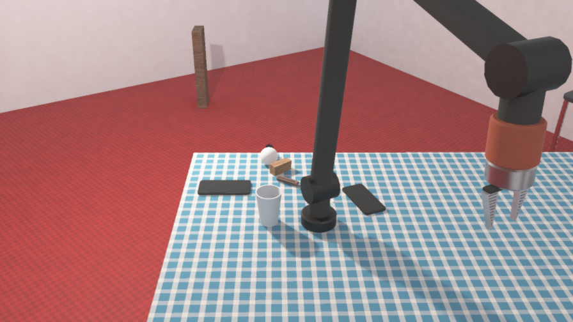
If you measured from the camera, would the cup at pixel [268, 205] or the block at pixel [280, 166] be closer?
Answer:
The cup.
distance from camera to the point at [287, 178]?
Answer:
1.55 metres.
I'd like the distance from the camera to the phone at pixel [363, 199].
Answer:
1.47 metres.
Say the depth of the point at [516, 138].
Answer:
0.69 metres.
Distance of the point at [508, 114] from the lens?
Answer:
0.69 metres.
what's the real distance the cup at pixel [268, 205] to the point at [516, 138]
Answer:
0.74 metres.
